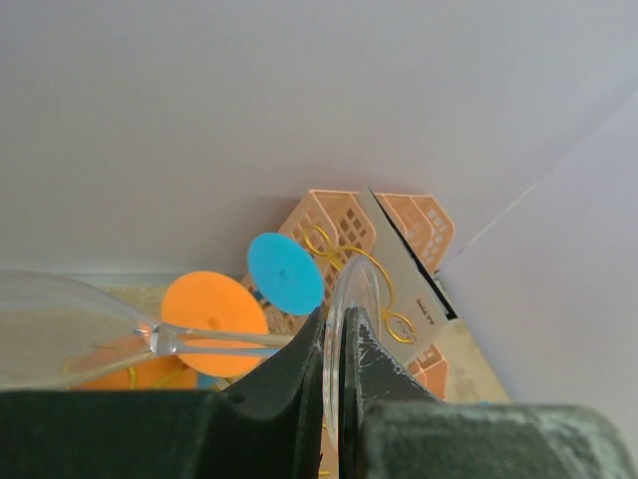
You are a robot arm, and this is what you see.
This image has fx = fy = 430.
Relative to the camera, is the spot at x=635, y=115 nearer than the spot at x=522, y=40? Write 1 for yes and 0 for no.
0
Relative to the camera, is the spot at x=489, y=396 nearer than the spot at x=232, y=225? Write 1 for yes and 0 for no.
0
Relative to the camera, is the spot at x=554, y=142 nearer than the spot at x=404, y=47? Write 1 for yes and 0 for no.
0
please estimate depth for the spot at x=229, y=123
Around 20.3 in.
Can you estimate how far the spot at x=522, y=40 is from the spot at x=232, y=225?
It's about 19.9 in.
What distance is there between the spot at x=554, y=142 and the spot at x=635, y=115?
Approximately 7.5 in.
